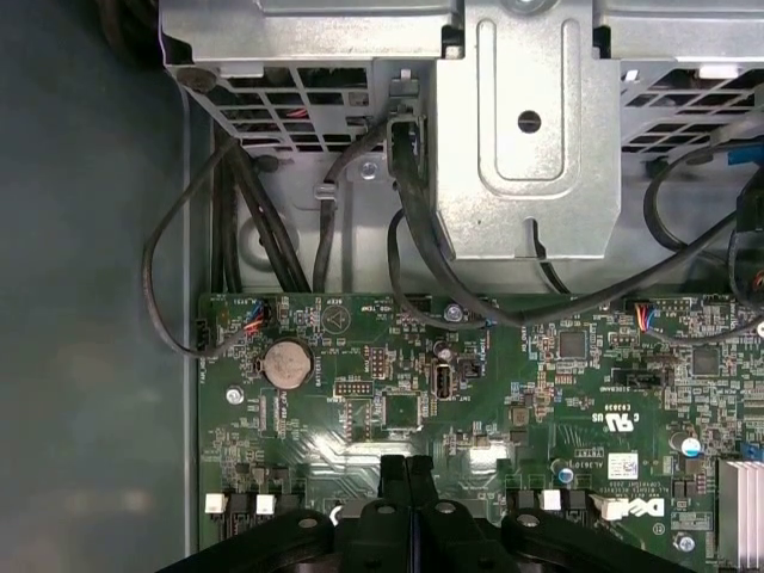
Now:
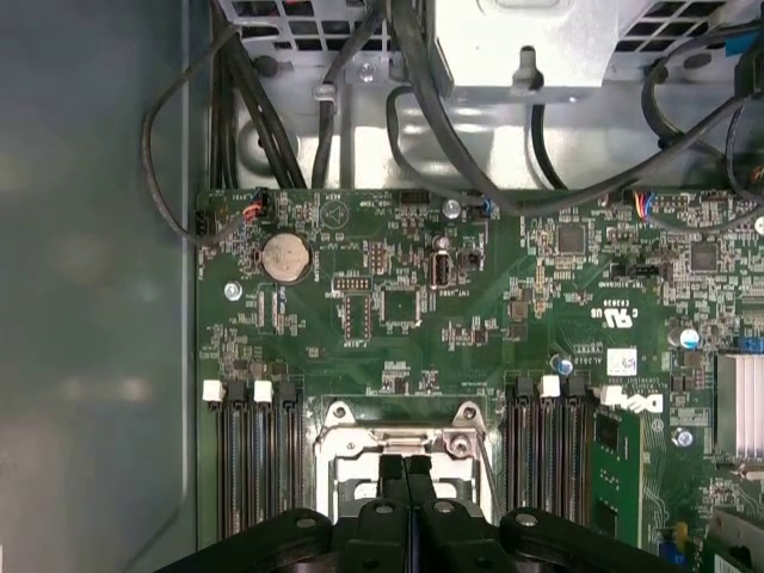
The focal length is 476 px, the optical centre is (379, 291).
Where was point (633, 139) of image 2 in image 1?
[635, 237]
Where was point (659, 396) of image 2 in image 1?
[660, 501]
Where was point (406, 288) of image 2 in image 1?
[407, 393]
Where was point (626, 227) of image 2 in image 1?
[627, 331]
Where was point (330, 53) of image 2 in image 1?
[331, 153]
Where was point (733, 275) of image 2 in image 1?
[735, 379]
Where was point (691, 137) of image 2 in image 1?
[693, 251]
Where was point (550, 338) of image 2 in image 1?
[551, 442]
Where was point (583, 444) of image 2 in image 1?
hidden
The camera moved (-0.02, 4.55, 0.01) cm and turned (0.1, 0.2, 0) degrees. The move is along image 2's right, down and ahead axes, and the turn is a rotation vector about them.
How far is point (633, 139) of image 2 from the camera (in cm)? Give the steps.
In image 1: (635, 237)
Lens distortion: small
Corrected for the turn = (635, 237) rotated by (-0.1, -0.2, 0) degrees = (633, 238)
Parallax in y = 238 − 139 = 99 px
Pixels from centre = 238 − 291 = -53 px
Depth = (focal length × move down − pixels from centre × move ahead) ÷ parallax = (476 × 4.55 − (-53) × 0.01) ÷ 99 = (2165.8 − (-0.53)) ÷ 99 = 2166.33 ÷ 99 = 21.9 cm
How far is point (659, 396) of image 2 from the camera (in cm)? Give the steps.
In image 1: (660, 501)
Lens distortion: small
Corrected for the turn = (660, 501) rotated by (-0.1, -0.2, 0) degrees = (658, 502)
Parallax in y = 502 − 396 = 106 px
Pixels from centre = 502 − 291 = 211 px
Depth = (focal length × move down − pixels from centre × move ahead) ÷ parallax = (476 × 4.55 − 211 × 0.01) ÷ 106 = (2165.8 − 2.11) ÷ 106 = 2163.69 ÷ 106 = 20.4 cm
